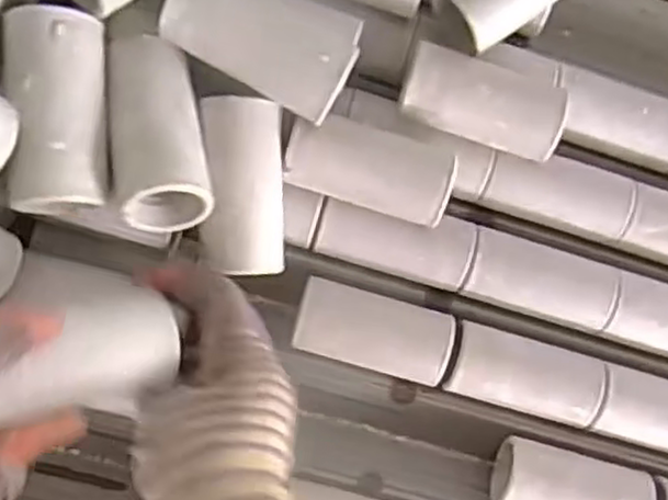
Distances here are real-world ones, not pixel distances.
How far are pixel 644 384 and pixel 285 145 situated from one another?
23.0 centimetres

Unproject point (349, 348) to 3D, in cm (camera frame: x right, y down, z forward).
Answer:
(0.8, 5.2, 41.9)

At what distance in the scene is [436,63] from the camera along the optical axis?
1.296 feet

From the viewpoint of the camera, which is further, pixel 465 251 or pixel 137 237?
pixel 465 251

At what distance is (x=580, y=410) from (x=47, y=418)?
0.262m

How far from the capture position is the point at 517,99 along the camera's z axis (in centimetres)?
39.7

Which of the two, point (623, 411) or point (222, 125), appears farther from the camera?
point (623, 411)

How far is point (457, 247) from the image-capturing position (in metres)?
0.422

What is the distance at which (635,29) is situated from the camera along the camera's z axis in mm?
480

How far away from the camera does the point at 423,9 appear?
42.7 cm

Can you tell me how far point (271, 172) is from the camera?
1.278ft

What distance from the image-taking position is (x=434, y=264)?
423 millimetres

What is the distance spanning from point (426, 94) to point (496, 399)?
0.535 feet

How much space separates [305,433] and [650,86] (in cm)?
30.4

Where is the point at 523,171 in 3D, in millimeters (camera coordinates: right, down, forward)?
(103, -43, 427)

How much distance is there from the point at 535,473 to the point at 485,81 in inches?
8.10

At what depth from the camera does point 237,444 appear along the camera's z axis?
33.0 cm

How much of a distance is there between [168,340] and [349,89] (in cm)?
16.6

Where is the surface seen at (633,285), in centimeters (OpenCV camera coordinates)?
(16.5, 1.9, 42.6)

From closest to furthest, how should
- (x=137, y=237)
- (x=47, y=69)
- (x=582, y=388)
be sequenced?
(x=47, y=69) → (x=137, y=237) → (x=582, y=388)

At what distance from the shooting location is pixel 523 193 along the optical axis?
43.1cm

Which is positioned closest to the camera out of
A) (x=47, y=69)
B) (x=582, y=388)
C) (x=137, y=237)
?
(x=47, y=69)
